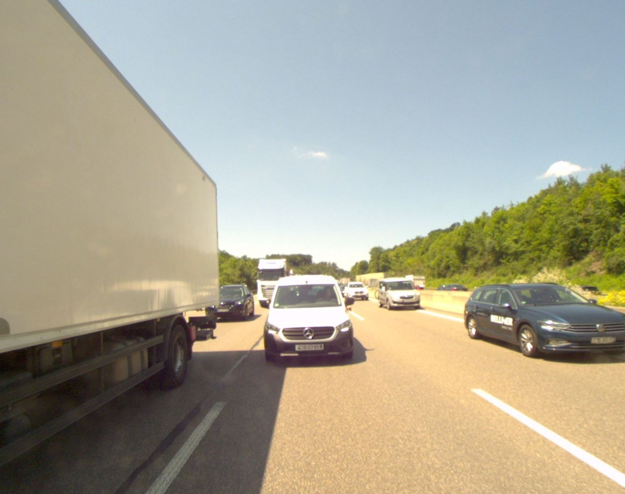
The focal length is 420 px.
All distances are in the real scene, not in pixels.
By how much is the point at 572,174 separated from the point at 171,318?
278 ft

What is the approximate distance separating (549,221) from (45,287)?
7558 cm

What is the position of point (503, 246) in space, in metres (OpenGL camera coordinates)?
(34.71, -0.39, -76.55)

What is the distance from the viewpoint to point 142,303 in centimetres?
501

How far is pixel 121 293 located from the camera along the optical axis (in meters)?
4.46

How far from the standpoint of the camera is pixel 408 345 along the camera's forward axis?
10.8 meters

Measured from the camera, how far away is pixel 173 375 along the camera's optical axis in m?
6.50

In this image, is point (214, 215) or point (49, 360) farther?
point (214, 215)

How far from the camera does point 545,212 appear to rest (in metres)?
70.6

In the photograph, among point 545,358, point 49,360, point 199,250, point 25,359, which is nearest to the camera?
point 25,359

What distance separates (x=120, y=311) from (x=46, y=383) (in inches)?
44.8

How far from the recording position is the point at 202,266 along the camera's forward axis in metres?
8.08

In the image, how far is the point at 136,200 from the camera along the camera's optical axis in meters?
5.02

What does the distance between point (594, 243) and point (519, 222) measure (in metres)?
18.5

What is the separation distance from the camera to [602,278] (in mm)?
47981

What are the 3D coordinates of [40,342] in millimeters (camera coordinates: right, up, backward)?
(-2038, -723, -3023)

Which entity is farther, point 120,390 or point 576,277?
point 576,277

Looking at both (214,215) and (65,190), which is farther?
(214,215)

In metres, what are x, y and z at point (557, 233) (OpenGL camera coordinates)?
(35.57, 1.64, -61.57)

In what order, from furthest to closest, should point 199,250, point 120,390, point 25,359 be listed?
point 199,250
point 120,390
point 25,359

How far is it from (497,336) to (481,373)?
8.18ft

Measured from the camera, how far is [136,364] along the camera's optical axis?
4851mm

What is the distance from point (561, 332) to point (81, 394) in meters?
8.06
